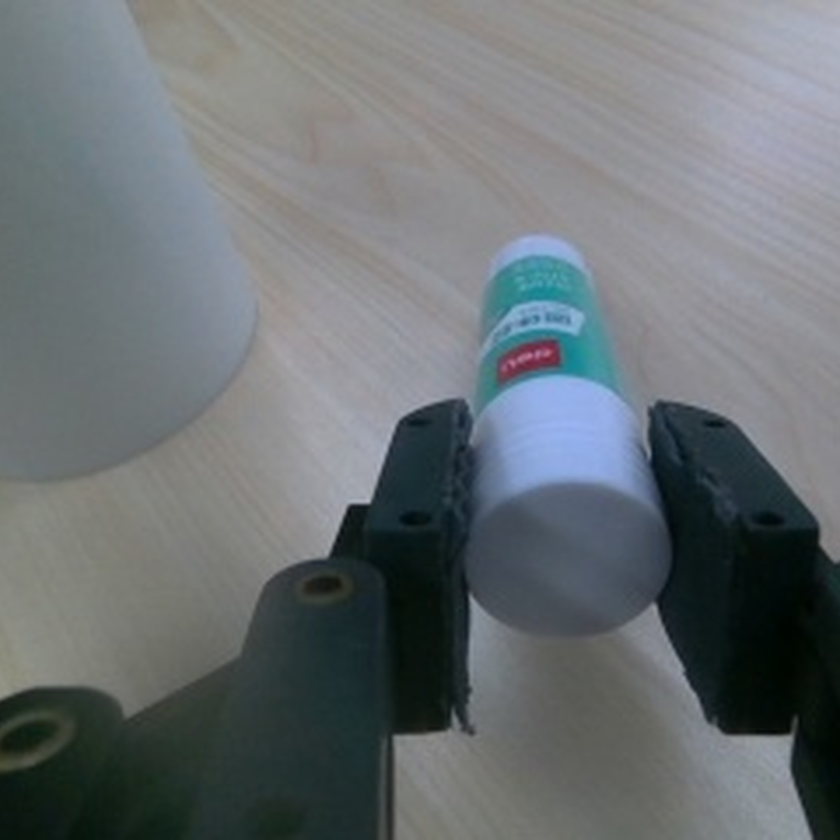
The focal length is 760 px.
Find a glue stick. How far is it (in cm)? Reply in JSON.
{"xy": [551, 446], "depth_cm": 9.2}
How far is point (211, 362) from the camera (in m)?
0.18
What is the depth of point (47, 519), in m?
0.17
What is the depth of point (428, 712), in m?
0.08
